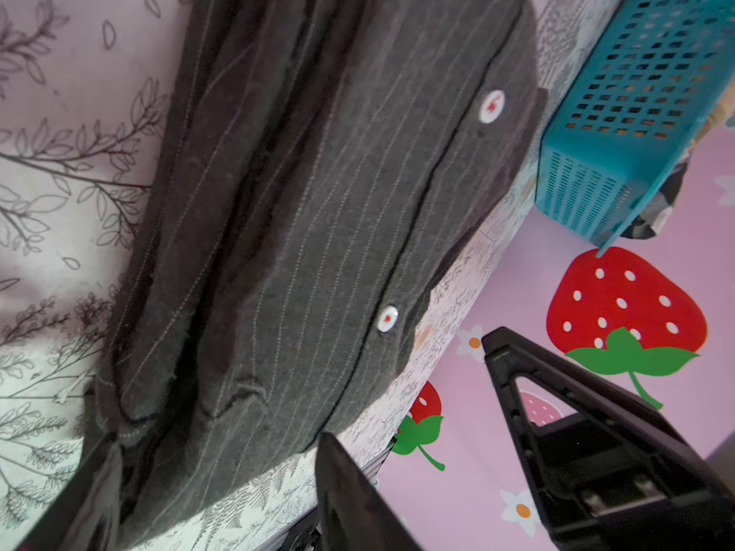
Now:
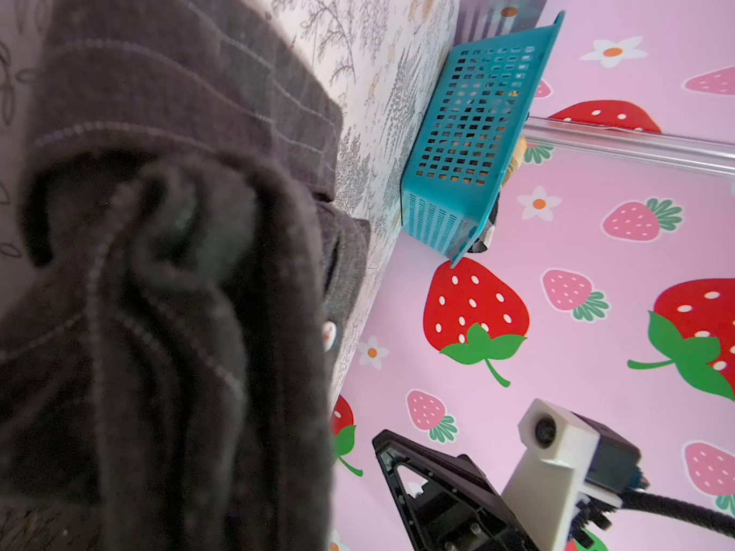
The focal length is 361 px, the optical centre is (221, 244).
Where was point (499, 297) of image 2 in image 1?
[664, 301]
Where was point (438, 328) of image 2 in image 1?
[567, 326]
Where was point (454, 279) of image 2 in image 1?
[599, 272]
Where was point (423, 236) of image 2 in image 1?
[563, 213]
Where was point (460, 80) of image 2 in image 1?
[649, 9]
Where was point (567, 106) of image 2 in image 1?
out of view
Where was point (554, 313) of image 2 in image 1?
out of view
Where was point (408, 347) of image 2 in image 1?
hidden
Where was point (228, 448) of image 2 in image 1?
moved
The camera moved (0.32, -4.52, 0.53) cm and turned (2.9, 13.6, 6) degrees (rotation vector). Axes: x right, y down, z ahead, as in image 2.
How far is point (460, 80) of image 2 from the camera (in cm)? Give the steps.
Match in image 1: (649, 9)
Lens distortion: small, but non-square pixels can throw off triangulation
Depth ≈ 46.2 cm
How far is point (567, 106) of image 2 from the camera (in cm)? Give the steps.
Match in image 1: out of view, so can't triangulate
Depth ≈ 60.1 cm
